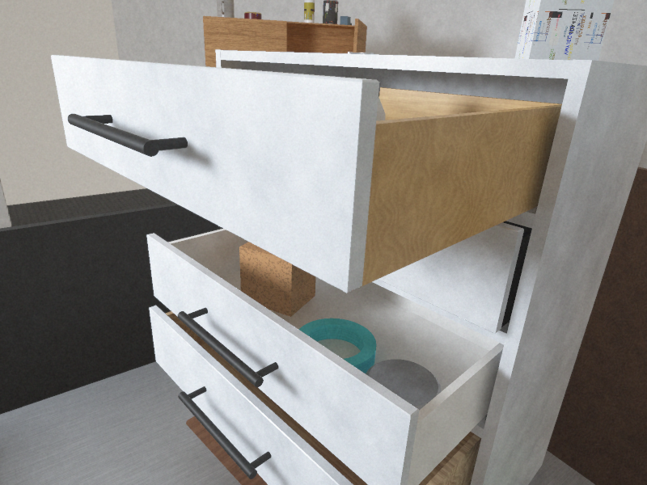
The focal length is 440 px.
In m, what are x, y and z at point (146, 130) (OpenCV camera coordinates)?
(-0.149, -0.094, 0.367)

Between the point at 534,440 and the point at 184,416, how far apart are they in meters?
0.59

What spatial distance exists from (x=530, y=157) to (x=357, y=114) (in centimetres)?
22.0

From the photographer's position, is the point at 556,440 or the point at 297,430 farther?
the point at 556,440

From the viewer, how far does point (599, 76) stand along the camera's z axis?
0.34 metres

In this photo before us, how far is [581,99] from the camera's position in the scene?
33.4 cm

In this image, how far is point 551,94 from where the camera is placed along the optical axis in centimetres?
60.0

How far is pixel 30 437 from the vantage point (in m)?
0.76

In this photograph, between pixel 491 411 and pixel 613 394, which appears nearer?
pixel 491 411

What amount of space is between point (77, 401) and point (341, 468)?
0.57m

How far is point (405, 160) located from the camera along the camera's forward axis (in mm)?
236

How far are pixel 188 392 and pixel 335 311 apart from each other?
0.840ft

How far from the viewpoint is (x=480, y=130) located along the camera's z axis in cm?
28.3

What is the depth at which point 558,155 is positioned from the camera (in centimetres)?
35.5

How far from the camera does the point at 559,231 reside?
398 mm

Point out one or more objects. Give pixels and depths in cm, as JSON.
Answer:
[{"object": "box", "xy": [274, 280], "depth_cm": 65.1}]

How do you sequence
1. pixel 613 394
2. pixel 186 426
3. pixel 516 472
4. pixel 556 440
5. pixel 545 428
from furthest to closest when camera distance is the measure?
pixel 556 440 → pixel 613 394 → pixel 186 426 → pixel 545 428 → pixel 516 472

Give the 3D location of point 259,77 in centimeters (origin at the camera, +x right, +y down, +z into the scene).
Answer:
(-3.6, -9.2, 24.3)
